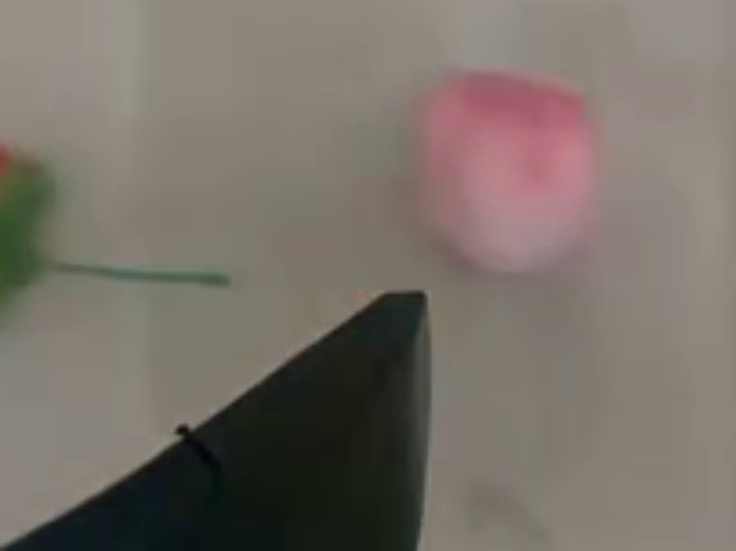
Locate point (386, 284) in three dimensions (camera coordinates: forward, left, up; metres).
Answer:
(0.192, -0.003, -0.001)

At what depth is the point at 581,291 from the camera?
0.192 m

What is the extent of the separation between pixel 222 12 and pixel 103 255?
0.140 ft

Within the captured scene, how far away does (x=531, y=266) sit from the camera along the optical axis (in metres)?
0.174

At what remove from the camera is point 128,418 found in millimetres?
192

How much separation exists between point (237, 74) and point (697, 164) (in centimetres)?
7.7

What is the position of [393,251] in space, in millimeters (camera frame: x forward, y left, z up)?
(192, -4, 4)

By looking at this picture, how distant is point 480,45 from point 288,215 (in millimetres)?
42

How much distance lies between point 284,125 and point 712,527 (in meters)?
0.096

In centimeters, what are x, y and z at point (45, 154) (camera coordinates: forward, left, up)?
(19.1, 5.0, 1.9)

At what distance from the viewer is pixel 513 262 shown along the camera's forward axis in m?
0.174

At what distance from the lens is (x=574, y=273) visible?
192 mm

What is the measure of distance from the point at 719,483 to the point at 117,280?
0.103m

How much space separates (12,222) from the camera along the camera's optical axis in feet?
0.582

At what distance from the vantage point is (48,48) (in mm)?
190

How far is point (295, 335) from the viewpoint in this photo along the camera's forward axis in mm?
192

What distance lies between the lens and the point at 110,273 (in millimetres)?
191
